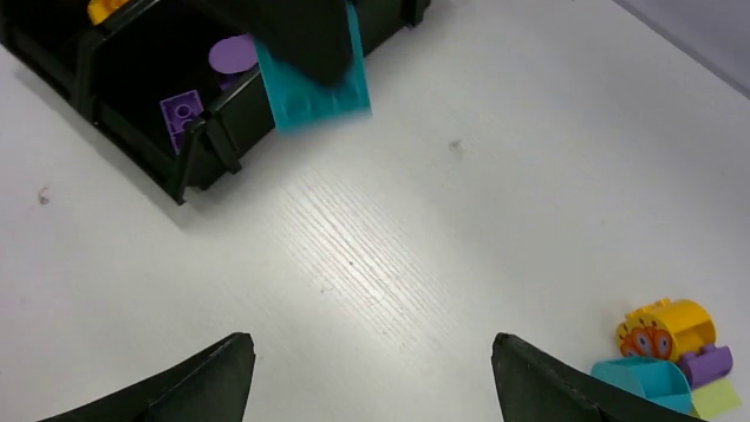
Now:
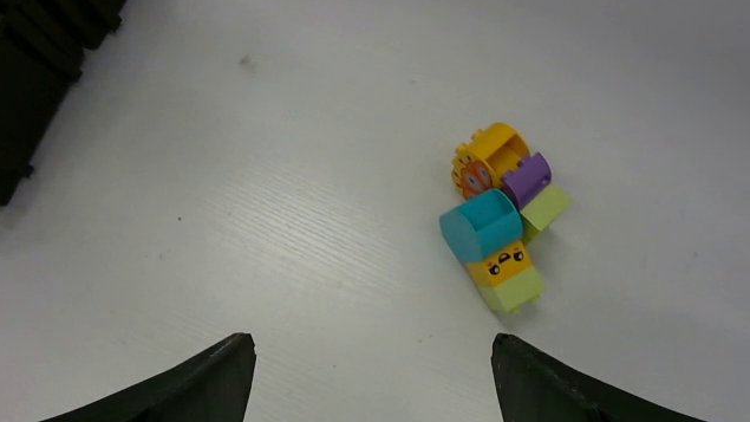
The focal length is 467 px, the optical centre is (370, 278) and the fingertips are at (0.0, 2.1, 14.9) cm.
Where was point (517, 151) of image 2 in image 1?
[701, 336]
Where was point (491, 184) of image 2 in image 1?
[667, 356]
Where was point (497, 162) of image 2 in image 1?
[680, 338]
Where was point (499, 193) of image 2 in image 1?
[674, 368]
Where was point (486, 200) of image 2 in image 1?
[659, 370]
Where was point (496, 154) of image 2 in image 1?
[684, 331]
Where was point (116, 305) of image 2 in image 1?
[267, 319]
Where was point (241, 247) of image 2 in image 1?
[398, 313]
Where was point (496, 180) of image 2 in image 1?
[676, 355]
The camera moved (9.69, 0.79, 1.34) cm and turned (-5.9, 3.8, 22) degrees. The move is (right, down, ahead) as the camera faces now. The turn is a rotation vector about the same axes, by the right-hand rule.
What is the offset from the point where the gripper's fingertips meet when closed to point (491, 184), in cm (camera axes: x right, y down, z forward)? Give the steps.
Match in image 1: (667, 356)
Lens distortion: small
Corrected for the turn = (667, 356) rotated by (5.9, -3.8, -22) degrees = (624, 200)
Parallax in x = 624 - 491 = 133 px
Pixels from centre = 624 - 370 = 254 px
Depth = (focal length * move right - pixels from centre * move ahead) / parallax = (467 * 9.69 - 254 * 1.34) / 133 = (4525.23 - 340.36) / 133 = 4184.87 / 133 = 31.5 cm
Right of the camera = (x - centre x) * depth / focal length = (491 - 370) * 31.5 / 467 = 8.2 cm
Down from the camera = (y - centre y) * depth / focal length = (184 - 278) * 31.5 / 467 = -6.3 cm
Offset = (right, down, depth) - fingertips = (8.2, -6.3, 31.5) - (0.0, 2.1, 14.9) = (8.2, -8.4, 16.6) cm
Would the fingertips close on that exact spot? no
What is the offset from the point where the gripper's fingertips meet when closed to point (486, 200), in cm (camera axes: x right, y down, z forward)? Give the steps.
Match in image 1: (659, 370)
Lens distortion: small
Corrected for the turn = (659, 370) rotated by (5.9, -3.8, -22) degrees = (621, 216)
Parallax in x = 621 - 486 = 135 px
Pixels from centre = 621 - 370 = 251 px
Depth = (focal length * move right - pixels from centre * move ahead) / parallax = (467 * 9.69 - 251 * 1.34) / 135 = (4525.23 - 336.34) / 135 = 4188.89 / 135 = 31.0 cm
Right of the camera = (x - centre x) * depth / focal length = (486 - 370) * 31.0 / 467 = 7.7 cm
Down from the camera = (y - centre y) * depth / focal length = (200 - 278) * 31.0 / 467 = -5.2 cm
Offset = (right, down, depth) - fingertips = (7.7, -5.2, 31.0) - (0.0, 2.1, 14.9) = (7.7, -7.3, 16.1) cm
Would the fingertips close on that exact spot? no
